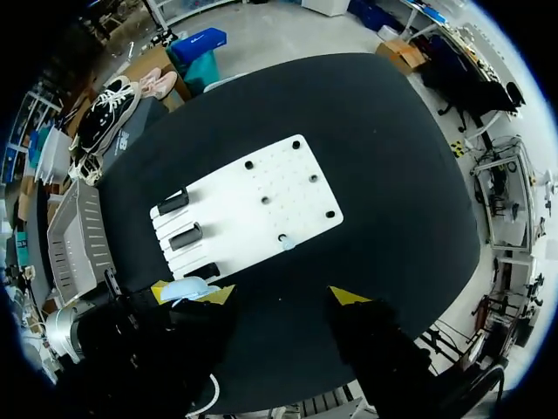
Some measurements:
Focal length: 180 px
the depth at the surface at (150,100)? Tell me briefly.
41.0 centimetres.
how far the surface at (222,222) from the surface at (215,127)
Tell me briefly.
approx 17.2 centimetres
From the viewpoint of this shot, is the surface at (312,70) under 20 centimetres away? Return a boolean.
False
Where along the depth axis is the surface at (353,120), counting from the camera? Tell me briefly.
The surface at (353,120) sits about 29.1 centimetres away.
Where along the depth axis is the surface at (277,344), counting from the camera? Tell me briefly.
The camera is 27.7 centimetres from the surface at (277,344).
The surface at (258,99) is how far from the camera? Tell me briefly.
Close to 28.8 centimetres.
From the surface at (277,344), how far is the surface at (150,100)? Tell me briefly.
The distance is about 78.6 centimetres.
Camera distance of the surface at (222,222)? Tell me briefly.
It's roughly 27.2 centimetres from the lens.
